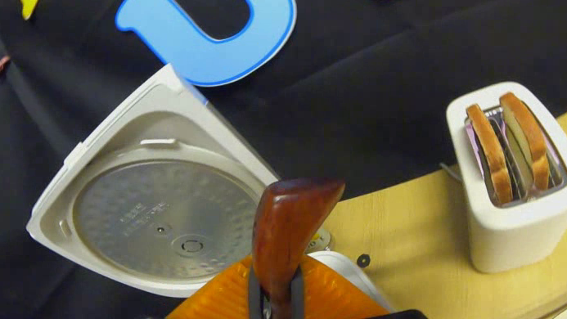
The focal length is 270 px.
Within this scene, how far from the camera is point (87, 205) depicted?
0.557 ft

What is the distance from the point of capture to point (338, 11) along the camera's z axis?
1.136 ft

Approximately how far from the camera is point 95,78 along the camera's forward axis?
17.95 inches

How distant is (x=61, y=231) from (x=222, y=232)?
16.0 cm

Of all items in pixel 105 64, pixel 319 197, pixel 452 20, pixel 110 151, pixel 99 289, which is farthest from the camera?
pixel 99 289

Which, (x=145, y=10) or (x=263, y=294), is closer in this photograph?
(x=263, y=294)

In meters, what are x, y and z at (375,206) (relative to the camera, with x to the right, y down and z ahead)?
(0.179, 0.106, 0.481)

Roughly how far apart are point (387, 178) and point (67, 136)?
0.810 m

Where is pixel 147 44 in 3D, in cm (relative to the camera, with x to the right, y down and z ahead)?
(-26.7, -25.2, 41.8)

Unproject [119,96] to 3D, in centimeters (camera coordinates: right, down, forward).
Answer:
(-36.5, -15.1, 48.6)

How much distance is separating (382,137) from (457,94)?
18.0 cm

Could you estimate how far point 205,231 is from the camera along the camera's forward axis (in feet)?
0.726

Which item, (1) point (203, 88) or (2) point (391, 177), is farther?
(2) point (391, 177)

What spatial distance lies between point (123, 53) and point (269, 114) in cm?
35.2

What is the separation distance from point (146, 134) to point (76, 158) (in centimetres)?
6.3

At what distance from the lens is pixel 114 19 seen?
38.8cm

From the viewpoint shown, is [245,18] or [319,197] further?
[245,18]

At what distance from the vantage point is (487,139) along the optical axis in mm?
186

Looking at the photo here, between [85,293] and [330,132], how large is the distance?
3.130ft

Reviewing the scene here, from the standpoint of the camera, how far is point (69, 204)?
162 millimetres

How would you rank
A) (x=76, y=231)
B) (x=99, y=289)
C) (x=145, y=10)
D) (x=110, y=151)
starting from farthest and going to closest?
(x=99, y=289)
(x=145, y=10)
(x=76, y=231)
(x=110, y=151)

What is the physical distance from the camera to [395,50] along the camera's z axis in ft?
1.216

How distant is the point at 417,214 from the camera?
0.401 meters
